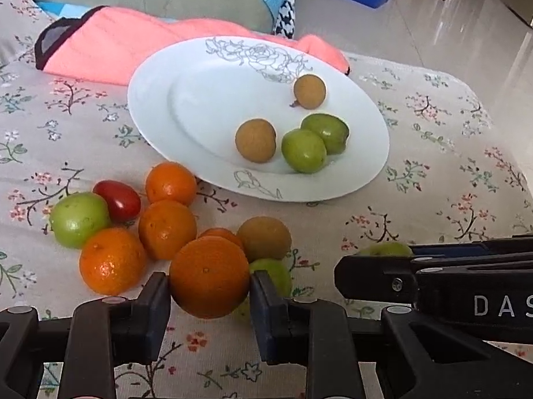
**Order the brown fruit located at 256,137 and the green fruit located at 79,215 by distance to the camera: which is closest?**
green fruit

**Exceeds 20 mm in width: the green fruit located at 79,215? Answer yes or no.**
yes

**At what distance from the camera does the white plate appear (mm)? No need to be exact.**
339

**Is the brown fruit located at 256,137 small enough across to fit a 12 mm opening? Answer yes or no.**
no

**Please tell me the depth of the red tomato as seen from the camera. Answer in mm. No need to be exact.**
239

